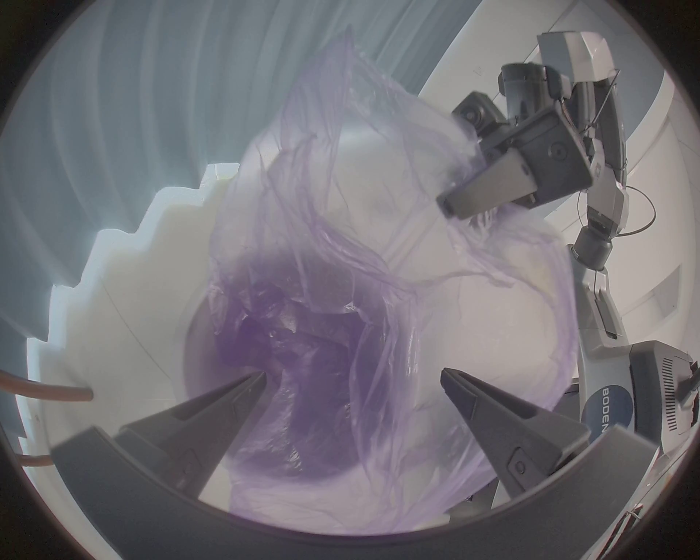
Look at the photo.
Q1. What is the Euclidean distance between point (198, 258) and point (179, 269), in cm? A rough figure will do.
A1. About 5 cm.

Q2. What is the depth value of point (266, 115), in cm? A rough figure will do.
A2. About 43 cm.

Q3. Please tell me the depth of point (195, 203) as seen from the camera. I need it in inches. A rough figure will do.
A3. About 16 in.

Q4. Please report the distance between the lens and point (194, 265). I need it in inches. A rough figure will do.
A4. About 14 in.

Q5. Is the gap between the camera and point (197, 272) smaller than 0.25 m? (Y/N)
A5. N.

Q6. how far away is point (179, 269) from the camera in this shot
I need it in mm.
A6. About 334 mm.

